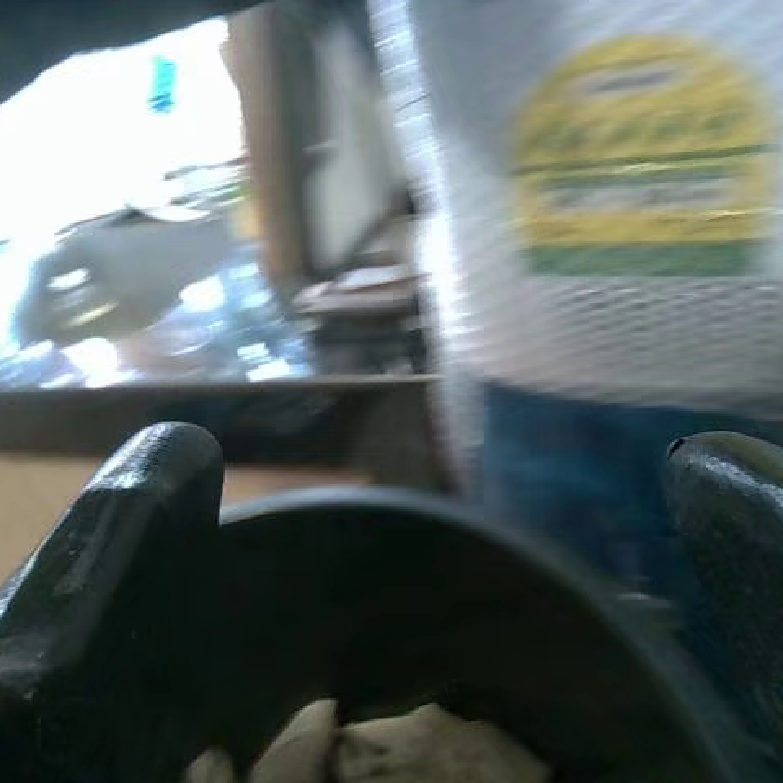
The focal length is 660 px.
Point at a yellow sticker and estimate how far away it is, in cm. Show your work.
Location: (646, 159)
Edges: (514, 155), (774, 155)
Apparent size = 774 - 514 = 260 px
Physical size ≈ 8.2 cm
Distance = focal length * physical size / apparent size = 660 * 8.2 / 260 = 20.8 cm
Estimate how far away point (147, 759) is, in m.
0.072
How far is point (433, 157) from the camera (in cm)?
27.0
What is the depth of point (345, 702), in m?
0.325
